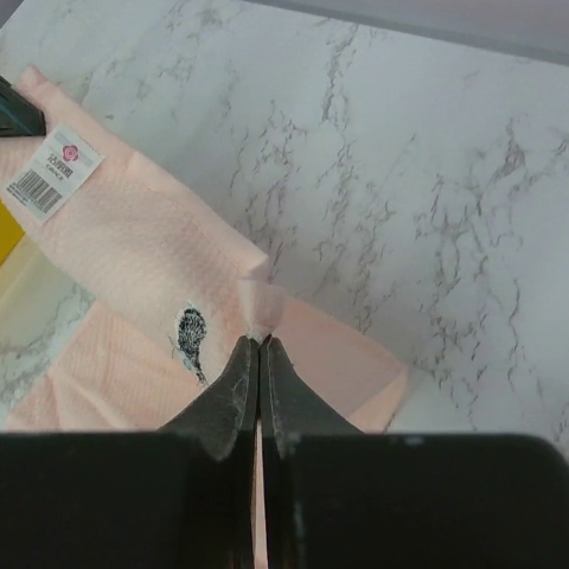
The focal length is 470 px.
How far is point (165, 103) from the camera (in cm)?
45.0
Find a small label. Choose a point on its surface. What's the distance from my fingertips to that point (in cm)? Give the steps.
Where the fingertips would meet: pixel (260, 350), depth ≈ 14.9 cm
Small label: pixel (64, 160), depth ≈ 24.4 cm
Forward = object depth - fingertip depth = 24.4 - 14.9 = 9.5 cm
Right of the fingertips ≈ -10.5 cm
Down from the fingertips ≈ -8.7 cm
Total distance = sqrt(forward^2 + right^2 + down^2) = sqrt(9.5^2 + (-10.5)^2 + (-8.7)^2) = 16.6 cm
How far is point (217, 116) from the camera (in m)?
0.421
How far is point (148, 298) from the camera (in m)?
0.200
